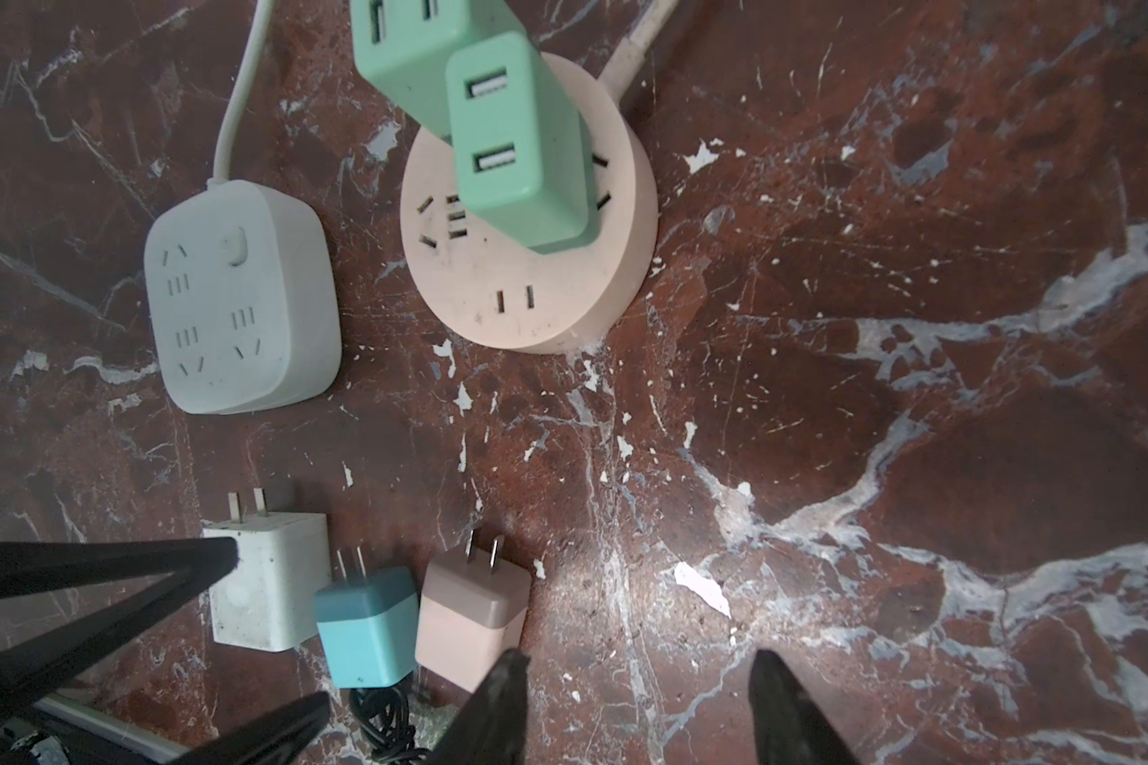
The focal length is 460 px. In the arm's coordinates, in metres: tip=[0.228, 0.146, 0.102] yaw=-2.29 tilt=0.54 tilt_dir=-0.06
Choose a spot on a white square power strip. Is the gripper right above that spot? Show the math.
White square power strip: at (239, 295)
Where the gripper would land: (708, 531)
Gap right in the picture ≈ -0.216 m
Gap up in the picture ≈ 0.095 m
Picture right, in the arm's axes = (cos(yaw), sin(yaw)) = (cos(-2.29), sin(-2.29)) = (-0.659, -0.752)
Picture up, in the arm's axes = (-sin(yaw), cos(yaw)) = (0.752, -0.659)
Move = gap right * picture right + gap up * picture up = -0.216 * (-0.659, -0.752) + 0.095 * (0.752, -0.659) = (0.214, 0.100) m
Target = tip + move = (0.228, 0.146) + (0.214, 0.100) = (0.442, 0.246) m
Distance to move = sqrt(0.214^2 + 0.100^2) = 0.236 m
Lined up (within 0.02 m)? 0.236 >= 0.02, so no
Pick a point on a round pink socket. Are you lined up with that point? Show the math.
Round pink socket: at (535, 295)
Where the gripper would land: (708, 531)
Gap right in the picture ≈ -0.059 m
Gap up in the picture ≈ 0.086 m
Picture right, in the arm's axes = (cos(yaw), sin(yaw)) = (cos(-2.29), sin(-2.29)) = (-0.659, -0.752)
Picture up, in the arm's axes = (-sin(yaw), cos(yaw)) = (0.752, -0.659)
Move = gap right * picture right + gap up * picture up = -0.059 * (-0.659, -0.752) + 0.086 * (0.752, -0.659) = (0.104, -0.012) m
Target = tip + move = (0.228, 0.146) + (0.104, -0.012) = (0.332, 0.134) m
Distance to move = sqrt(0.104^2 + (-0.012)^2) = 0.105 m
Lined up (within 0.02 m)? 0.105 >= 0.02, so no
